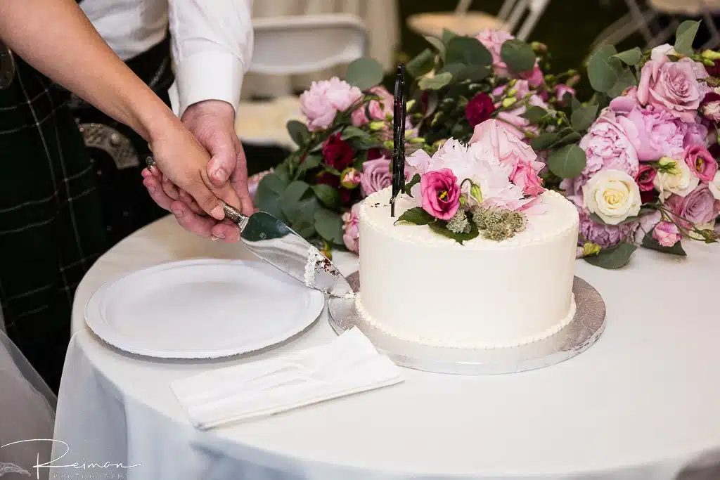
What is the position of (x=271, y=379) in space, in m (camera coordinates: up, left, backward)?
(-0.17, 0.11, -0.96)

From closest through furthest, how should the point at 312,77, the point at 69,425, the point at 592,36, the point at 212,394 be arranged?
1. the point at 212,394
2. the point at 69,425
3. the point at 312,77
4. the point at 592,36

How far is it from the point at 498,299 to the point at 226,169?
54cm

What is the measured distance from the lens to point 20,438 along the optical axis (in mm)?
1241

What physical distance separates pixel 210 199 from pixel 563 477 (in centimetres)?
74

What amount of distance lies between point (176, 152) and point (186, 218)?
150 millimetres

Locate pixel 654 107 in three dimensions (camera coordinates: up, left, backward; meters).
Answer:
(0.23, -0.51, -1.33)

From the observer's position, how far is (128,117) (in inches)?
51.7

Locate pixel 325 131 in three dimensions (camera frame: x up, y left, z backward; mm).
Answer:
(205, 66, -1448)

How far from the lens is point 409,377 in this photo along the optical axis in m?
0.99

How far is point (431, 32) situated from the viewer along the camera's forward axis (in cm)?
451

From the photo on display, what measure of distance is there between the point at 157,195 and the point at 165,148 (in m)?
0.15

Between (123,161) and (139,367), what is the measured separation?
92 centimetres

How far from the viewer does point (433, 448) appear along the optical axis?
0.85 metres

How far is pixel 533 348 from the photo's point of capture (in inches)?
40.3

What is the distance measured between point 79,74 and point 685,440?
107 cm

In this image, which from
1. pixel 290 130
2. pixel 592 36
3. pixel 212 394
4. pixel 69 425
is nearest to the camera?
pixel 212 394

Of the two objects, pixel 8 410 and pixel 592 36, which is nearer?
pixel 8 410

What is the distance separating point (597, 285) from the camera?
126cm

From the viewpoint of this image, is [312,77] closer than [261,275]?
No

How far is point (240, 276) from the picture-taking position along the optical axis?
4.19 ft

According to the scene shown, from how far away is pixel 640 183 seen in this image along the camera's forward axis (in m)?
1.31

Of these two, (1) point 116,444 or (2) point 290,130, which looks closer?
(1) point 116,444
